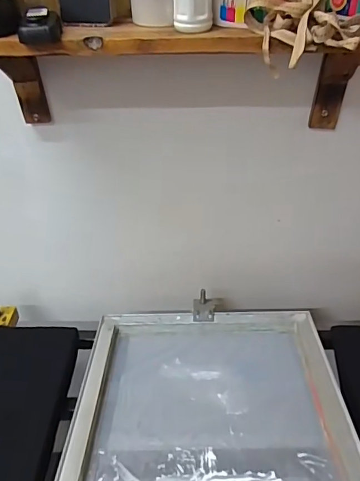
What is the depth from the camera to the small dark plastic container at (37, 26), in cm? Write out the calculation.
Edge pixels: (18, 28), (62, 28)
Physical span parallel to the image plane ~ 5.8 cm
Span in pixels = 62 - 18 = 44 px
Focal length ~ 430 px
Depth = focal length * physical span / span in pixels = 430 * 5.8 / 44 = 56.7 cm
